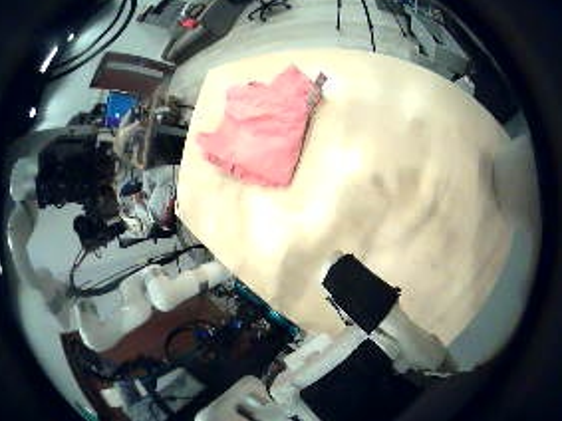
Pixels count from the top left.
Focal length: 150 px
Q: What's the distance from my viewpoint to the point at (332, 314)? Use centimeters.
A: I'd say 32.7 cm.
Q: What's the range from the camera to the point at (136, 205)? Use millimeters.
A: It's 1013 mm away.
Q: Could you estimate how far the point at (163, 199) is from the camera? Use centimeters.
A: The camera is 117.8 cm from the point at (163, 199).
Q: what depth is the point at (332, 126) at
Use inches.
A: Looks like 11.5 in.
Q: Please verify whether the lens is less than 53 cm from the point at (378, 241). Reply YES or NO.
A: YES.
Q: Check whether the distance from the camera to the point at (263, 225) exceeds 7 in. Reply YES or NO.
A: YES.
